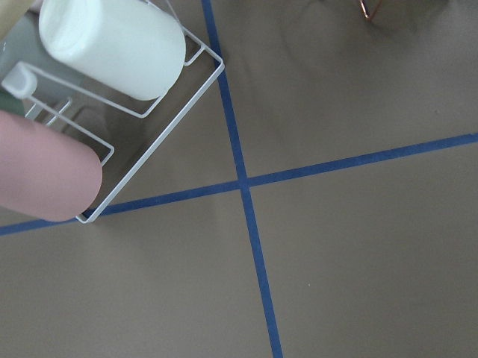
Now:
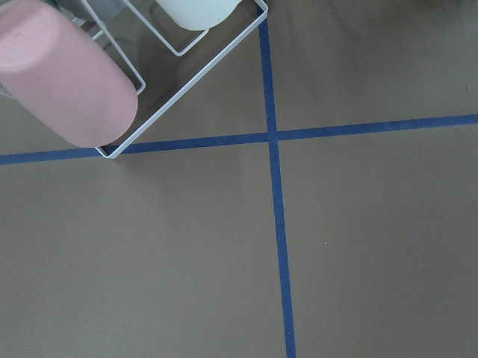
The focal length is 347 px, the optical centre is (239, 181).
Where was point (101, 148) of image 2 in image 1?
[79, 214]
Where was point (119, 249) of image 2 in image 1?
[106, 310]
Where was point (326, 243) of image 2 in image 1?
[309, 286]
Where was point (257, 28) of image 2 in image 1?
[216, 81]
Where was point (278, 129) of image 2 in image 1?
[248, 175]
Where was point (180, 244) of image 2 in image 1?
[164, 300]
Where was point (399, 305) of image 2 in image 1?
[392, 343]
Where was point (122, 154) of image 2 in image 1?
[100, 216]
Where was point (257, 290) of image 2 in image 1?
[245, 340]
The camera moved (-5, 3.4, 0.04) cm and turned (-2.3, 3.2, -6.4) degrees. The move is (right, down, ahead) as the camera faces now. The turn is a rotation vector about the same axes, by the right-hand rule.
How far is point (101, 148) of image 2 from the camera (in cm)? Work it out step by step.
Same point in image 1: (79, 214)
Lens distortion: small
Without the rotation = (79, 214) rotated by (2.3, -3.2, 6.4) degrees = (53, 181)
Shift in x = 53 - 101 = -48 px
Pixels from centre = 53 - 239 = -186 px
Depth = (focal length * move right - pixels from centre * move ahead) / shift = (347 * (-5) - (-186) * 0.04) / (-48) = (-1735 - (-7.44)) / (-48) = -1727.56 / (-48) = 36.0 cm
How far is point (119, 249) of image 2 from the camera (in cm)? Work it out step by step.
Same point in image 1: (106, 310)
Lens distortion: small
Without the rotation = (106, 310) rotated by (2.3, -3.2, 6.4) degrees = (72, 281)
Shift in x = 72 - 119 = -47 px
Pixels from centre = 72 - 239 = -167 px
Depth = (focal length * move right - pixels from centre * move ahead) / shift = (347 * (-5) - (-167) * 0.04) / (-47) = (-1735 - (-6.68)) / (-47) = -1728.32 / (-47) = 36.8 cm
